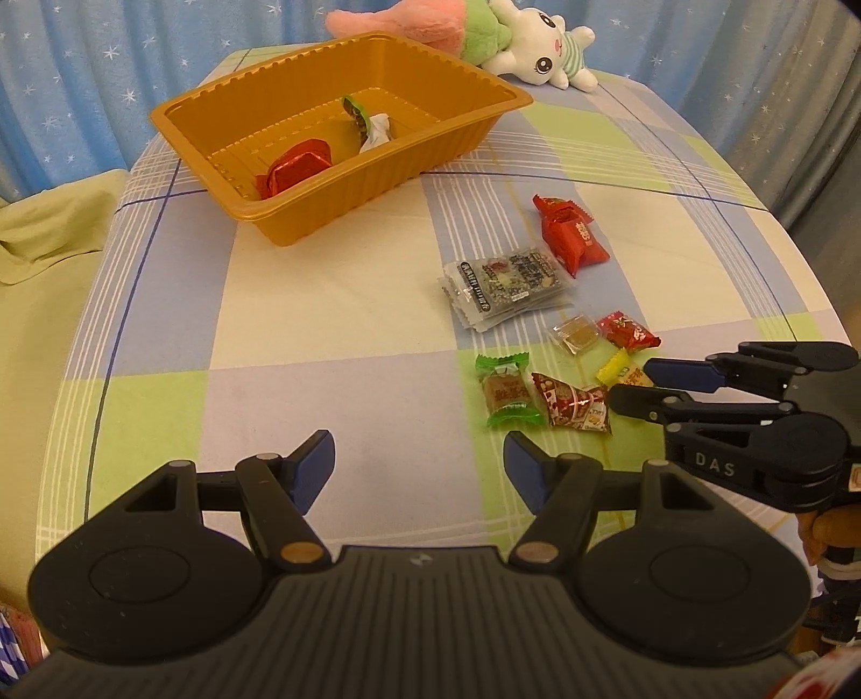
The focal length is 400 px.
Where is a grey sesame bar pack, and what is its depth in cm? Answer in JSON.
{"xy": [503, 283], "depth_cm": 23.9}
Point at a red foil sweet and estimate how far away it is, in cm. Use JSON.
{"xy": [299, 163], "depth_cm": 26.5}
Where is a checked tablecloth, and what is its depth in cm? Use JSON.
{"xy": [334, 300], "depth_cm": 24.5}
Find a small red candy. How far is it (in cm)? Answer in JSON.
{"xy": [627, 331], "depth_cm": 23.7}
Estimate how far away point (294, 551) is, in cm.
6.0
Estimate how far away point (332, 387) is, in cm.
21.5
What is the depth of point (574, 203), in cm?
30.2
